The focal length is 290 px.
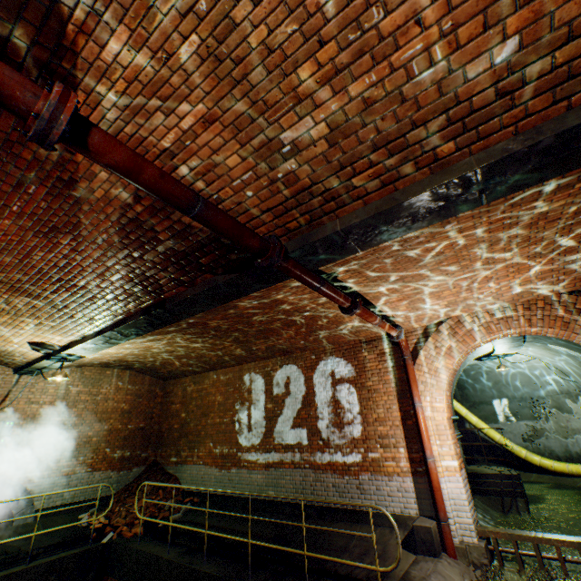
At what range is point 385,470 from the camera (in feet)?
21.1

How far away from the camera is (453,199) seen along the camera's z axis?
2.68 metres

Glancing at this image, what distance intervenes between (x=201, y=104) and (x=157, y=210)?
4.36 feet

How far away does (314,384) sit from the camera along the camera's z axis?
8.12m

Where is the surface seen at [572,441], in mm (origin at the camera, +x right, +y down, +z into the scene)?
(10666, 5719, 10992)

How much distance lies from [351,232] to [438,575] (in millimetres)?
5488

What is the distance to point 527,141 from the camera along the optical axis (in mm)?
2199

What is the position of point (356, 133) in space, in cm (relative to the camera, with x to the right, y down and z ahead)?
(53, -127, 236)

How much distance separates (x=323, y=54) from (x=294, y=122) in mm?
479

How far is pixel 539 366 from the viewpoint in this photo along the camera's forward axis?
11.5m

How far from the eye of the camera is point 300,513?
7133 mm

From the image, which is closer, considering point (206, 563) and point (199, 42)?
point (199, 42)

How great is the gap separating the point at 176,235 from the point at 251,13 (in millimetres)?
2302

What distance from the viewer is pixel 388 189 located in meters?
2.74

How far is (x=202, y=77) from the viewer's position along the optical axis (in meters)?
2.07

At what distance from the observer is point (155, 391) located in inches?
470

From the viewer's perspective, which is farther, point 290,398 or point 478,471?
point 478,471

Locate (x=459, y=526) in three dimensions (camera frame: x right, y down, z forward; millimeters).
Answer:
(3180, 4425, 5457)

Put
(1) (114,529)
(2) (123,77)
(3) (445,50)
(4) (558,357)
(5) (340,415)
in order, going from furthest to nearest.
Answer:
(4) (558,357) → (1) (114,529) → (5) (340,415) → (2) (123,77) → (3) (445,50)

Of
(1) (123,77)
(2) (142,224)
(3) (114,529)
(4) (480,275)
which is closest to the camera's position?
(1) (123,77)

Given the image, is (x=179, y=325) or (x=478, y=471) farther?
(x=478, y=471)

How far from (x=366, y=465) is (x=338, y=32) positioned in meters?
7.59

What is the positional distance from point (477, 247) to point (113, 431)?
12.3 m
